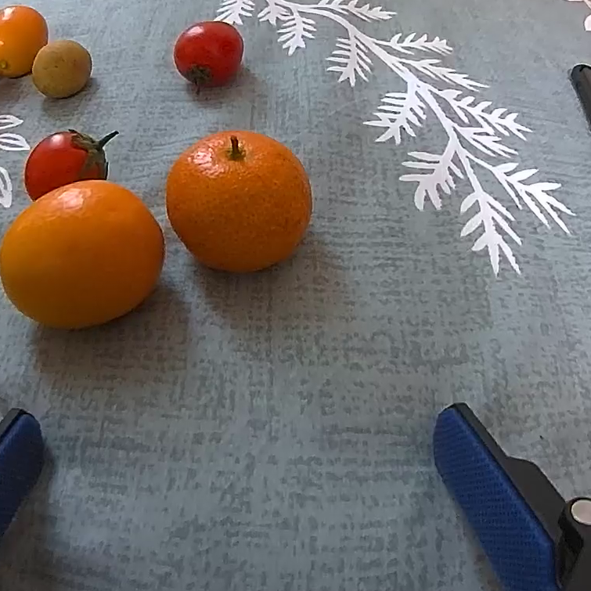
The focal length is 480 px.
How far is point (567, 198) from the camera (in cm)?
15.0
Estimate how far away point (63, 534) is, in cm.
9.5
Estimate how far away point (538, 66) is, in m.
0.201
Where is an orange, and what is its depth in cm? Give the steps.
Position in the image: (83, 254)
Edges: (54, 189), (107, 321)
Size in pixels = √((107 - 54)² + (321 - 189)²) = 142 px
Actual size ≈ 3.6 cm
Distance from the camera = focal length × actual size / size in pixels = 480 × 3.6 / 142 = 12.2 cm
